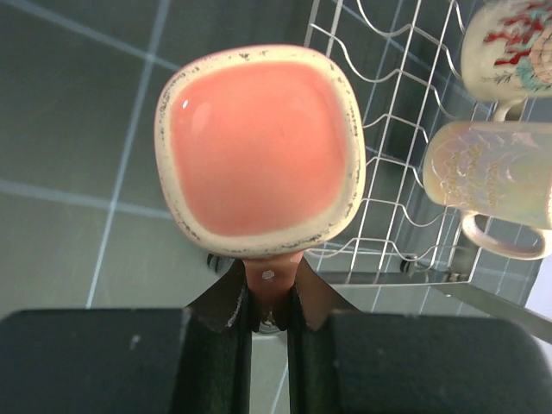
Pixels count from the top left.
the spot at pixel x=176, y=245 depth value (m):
0.274
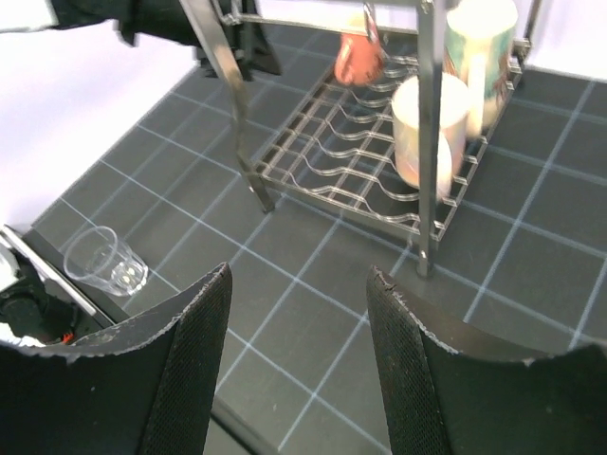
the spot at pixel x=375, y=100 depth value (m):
0.647
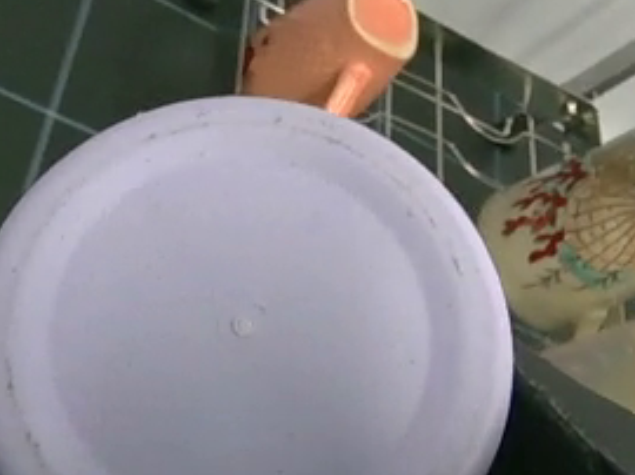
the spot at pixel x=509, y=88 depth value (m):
0.640
